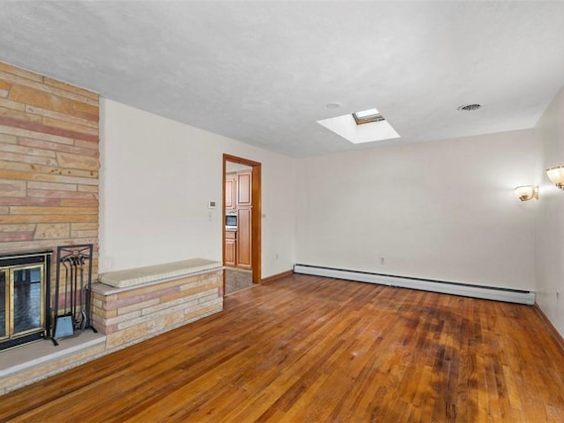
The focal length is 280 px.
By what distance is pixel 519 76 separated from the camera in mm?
2448

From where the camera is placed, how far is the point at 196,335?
3.01 meters

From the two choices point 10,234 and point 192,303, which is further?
point 192,303

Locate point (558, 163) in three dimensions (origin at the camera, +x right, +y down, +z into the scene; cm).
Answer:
(284, -49, 284)

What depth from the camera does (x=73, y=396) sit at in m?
2.02

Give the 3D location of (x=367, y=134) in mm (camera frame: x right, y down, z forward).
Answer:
(1439, -1300, 4726)

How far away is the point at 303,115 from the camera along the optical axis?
11.3 ft

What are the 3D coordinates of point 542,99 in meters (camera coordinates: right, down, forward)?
(2.77, -1.19, 2.95)

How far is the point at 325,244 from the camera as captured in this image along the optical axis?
5861 millimetres

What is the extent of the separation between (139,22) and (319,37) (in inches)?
46.1

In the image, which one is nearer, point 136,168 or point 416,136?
point 136,168

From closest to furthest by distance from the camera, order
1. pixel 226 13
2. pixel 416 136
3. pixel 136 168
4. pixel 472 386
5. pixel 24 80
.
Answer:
pixel 226 13 → pixel 472 386 → pixel 24 80 → pixel 136 168 → pixel 416 136

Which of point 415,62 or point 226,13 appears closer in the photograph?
point 226,13

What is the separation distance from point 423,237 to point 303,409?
150 inches

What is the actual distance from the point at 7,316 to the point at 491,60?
4341 mm

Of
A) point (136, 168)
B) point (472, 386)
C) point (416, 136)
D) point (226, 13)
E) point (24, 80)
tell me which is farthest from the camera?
point (416, 136)

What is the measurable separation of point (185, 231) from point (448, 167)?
4237 mm

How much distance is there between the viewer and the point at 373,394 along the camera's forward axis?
6.62 ft

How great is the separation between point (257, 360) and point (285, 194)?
152 inches

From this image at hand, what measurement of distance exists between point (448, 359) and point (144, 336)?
2923mm

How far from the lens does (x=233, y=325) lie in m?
3.27

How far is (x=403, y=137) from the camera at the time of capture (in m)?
4.45

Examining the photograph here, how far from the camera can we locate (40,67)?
2.46m
